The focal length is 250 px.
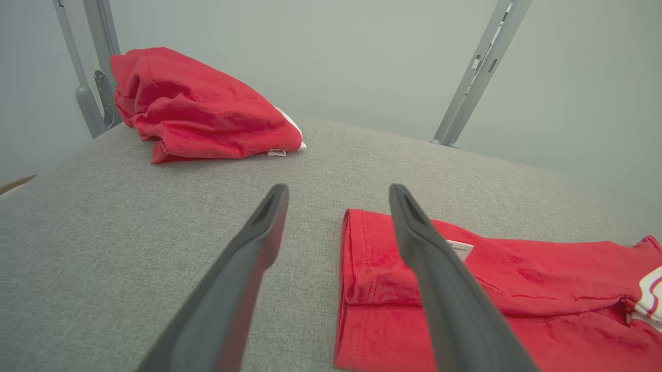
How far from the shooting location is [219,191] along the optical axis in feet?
0.846

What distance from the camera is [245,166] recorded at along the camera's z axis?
29.6 cm

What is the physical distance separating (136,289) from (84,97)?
2.326ft

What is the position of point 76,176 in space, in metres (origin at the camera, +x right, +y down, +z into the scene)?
(-0.263, -0.002, 0.250)

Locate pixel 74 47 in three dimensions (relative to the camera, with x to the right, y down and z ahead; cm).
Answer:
(-61.8, -31.6, 57.1)

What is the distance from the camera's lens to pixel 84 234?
7.87 inches

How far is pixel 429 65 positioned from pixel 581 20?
376 mm

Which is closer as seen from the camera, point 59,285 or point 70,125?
point 59,285

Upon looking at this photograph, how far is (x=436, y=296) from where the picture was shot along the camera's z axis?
0.211ft

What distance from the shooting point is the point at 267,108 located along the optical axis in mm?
291

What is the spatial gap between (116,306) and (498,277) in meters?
0.304

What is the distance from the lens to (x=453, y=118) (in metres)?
0.756

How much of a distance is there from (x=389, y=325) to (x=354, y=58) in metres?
0.650

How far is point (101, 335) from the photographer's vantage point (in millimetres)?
153

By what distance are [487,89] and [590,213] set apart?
0.455m

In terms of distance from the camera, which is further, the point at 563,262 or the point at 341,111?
the point at 341,111

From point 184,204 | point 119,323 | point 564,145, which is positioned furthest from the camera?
point 564,145

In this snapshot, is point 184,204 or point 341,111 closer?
point 184,204

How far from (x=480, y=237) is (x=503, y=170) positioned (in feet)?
0.803

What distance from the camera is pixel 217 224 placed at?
0.749 ft

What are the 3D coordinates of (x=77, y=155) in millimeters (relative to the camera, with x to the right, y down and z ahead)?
(-298, -27, 284)

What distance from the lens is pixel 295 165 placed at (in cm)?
31.5

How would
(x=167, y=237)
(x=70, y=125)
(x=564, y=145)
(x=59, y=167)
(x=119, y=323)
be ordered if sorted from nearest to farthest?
1. (x=119, y=323)
2. (x=167, y=237)
3. (x=59, y=167)
4. (x=70, y=125)
5. (x=564, y=145)
